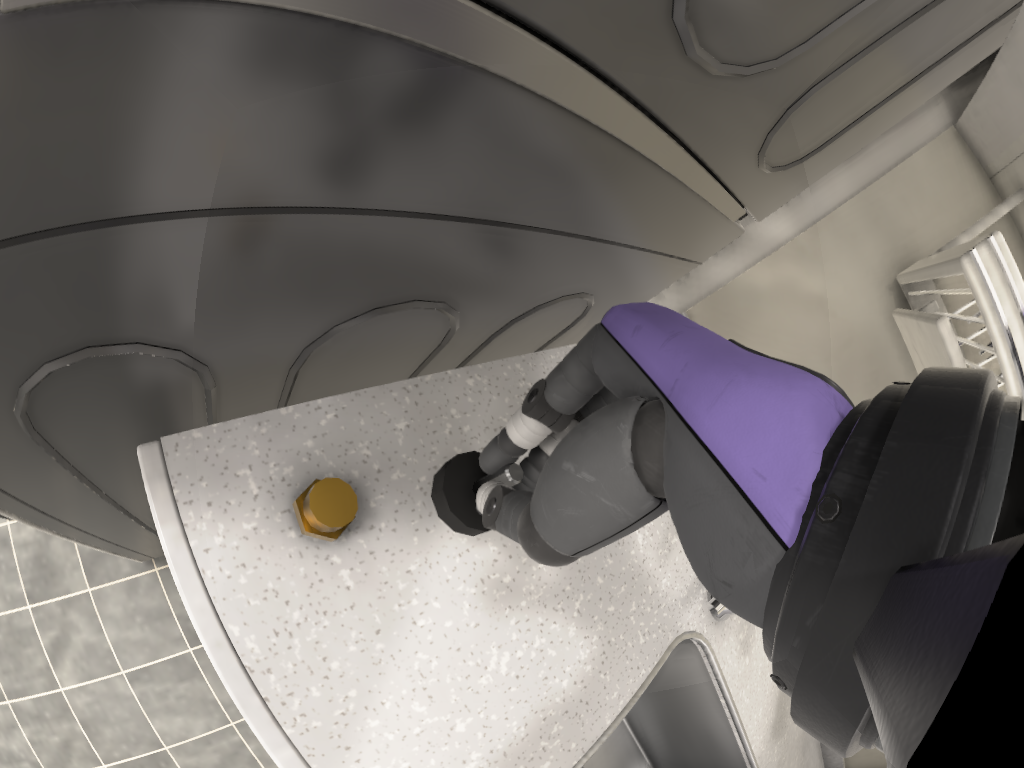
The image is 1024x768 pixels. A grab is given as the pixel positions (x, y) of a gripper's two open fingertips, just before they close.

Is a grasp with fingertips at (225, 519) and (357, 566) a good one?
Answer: No

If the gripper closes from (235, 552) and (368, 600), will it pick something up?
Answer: No

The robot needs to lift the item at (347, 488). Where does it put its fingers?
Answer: [[288, 473], [354, 550]]

